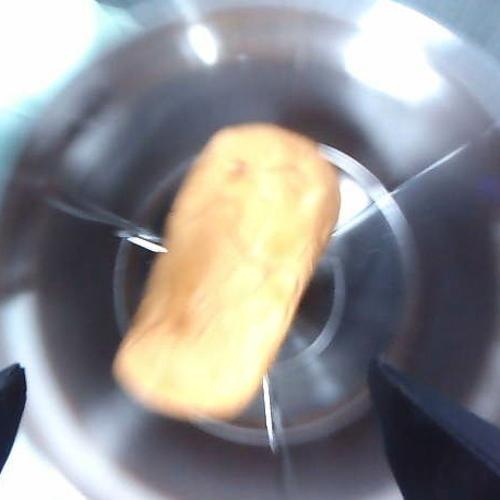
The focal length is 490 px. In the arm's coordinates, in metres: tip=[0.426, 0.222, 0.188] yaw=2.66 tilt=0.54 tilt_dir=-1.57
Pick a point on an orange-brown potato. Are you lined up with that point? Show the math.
Orange-brown potato: pixel (226, 316)
Going straight down, the gripper lands at: (209, 373)
Gap right in the image ~ 0.004 m
Gap up in the image ~ 0.016 m
Image right, in the arm's axes = (cos(yaw), sin(yaw)) = (cos(2.66), sin(2.66)) = (-0.886, 0.463)
Image up, in the arm's axes = (-sin(yaw), cos(yaw)) = (-0.463, -0.886)
Move = gap right * image right + gap up * image up = 0.004 * (-0.886, 0.463) + 0.016 * (-0.463, -0.886) = (-0.011, -0.012) m
Goal = tip + move = (0.426, 0.222) + (-0.011, -0.012) = (0.415, 0.210) m
Length of the move = sqrt((-0.011)**2 + (-0.012)**2) = 0.016 m
Lined up (within 0.02 m)? 0.016 < 0.02, so yes
